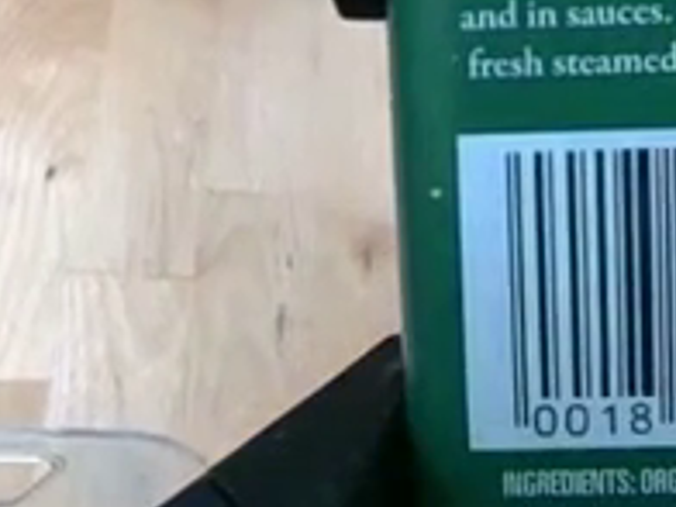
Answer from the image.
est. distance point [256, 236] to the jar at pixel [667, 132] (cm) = 39.5
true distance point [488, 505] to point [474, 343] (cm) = 1.2
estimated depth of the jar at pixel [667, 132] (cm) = 7.4
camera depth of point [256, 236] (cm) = 46.6
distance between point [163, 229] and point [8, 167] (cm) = 6.6
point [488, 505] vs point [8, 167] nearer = point [488, 505]
